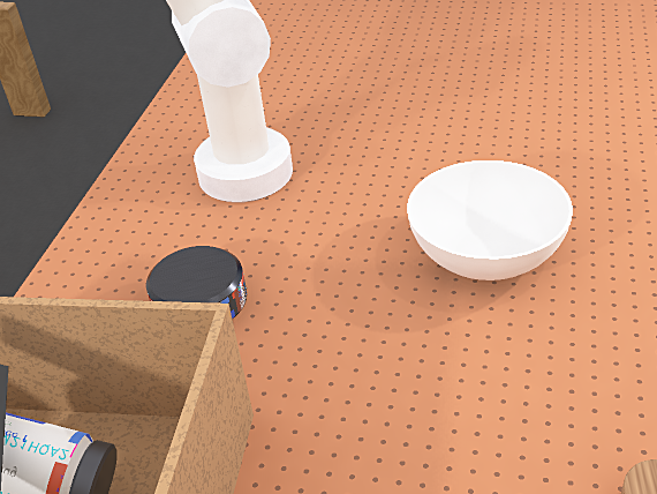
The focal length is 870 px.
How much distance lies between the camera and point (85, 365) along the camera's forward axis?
25.97 inches

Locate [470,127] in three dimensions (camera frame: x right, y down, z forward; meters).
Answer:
(0.159, -0.133, 0.978)

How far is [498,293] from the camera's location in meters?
0.765

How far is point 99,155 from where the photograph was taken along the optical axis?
7.501 feet

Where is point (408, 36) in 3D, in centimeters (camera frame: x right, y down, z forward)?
(10.6, -27.8, 116.3)

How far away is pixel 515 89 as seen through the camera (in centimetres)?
103.4

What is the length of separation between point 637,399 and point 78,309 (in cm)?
42.1

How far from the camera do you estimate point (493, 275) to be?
29.06 inches

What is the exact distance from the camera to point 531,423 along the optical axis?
25.68 inches

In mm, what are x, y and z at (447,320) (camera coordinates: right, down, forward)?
(102, 63, 745)

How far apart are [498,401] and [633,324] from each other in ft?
0.470

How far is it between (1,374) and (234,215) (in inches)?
13.58

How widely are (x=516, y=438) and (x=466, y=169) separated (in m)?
0.286

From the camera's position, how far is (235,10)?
2.576 feet

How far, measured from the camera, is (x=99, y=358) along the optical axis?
652 mm

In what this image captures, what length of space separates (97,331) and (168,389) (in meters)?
0.072

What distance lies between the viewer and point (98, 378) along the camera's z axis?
0.667 metres
